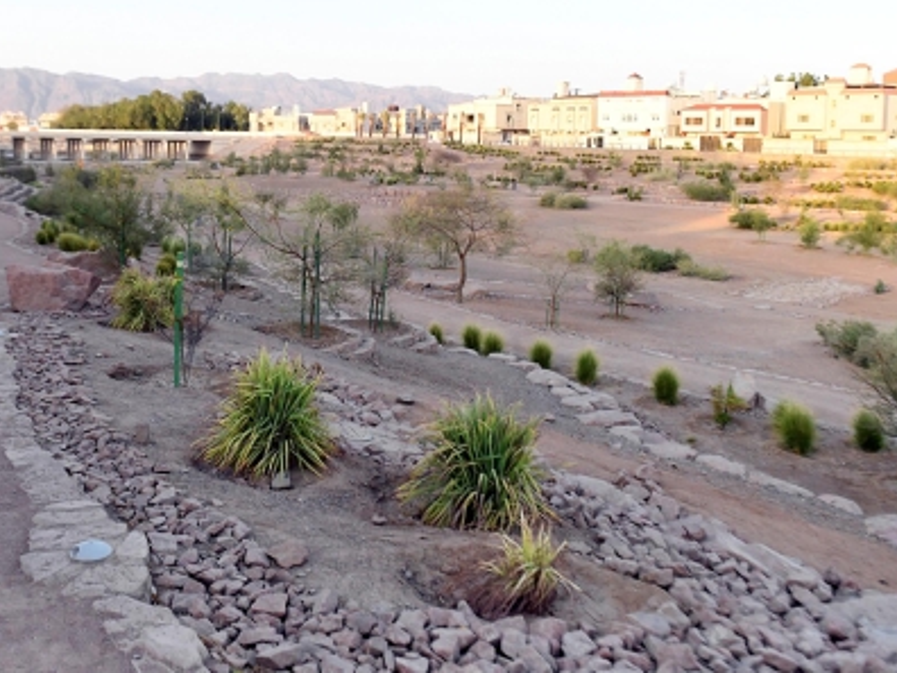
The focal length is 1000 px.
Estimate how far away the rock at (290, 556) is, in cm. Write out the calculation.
Opposite edges: (267, 551), (308, 551)
Real span ≈ 27.5 cm
Apparent span = 308 − 267 = 41 px
Depth = focal length × real span / apparent span = 1000 × 27.5 / 41 = 670.7 cm
